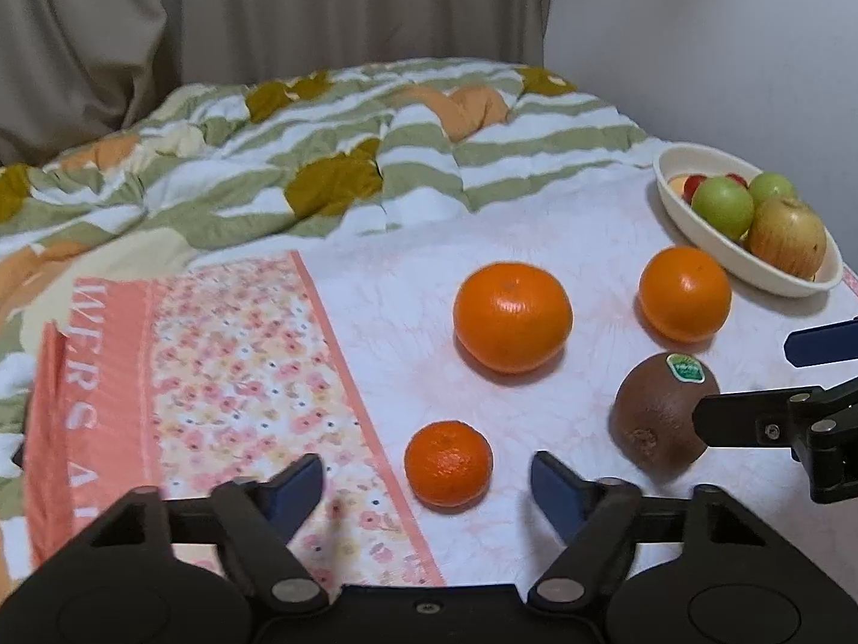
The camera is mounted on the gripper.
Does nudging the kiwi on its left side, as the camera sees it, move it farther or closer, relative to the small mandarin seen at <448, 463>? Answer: Farther.
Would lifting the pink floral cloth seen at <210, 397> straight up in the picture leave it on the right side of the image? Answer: No.
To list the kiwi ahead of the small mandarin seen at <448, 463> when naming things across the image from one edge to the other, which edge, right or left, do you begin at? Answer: Right.
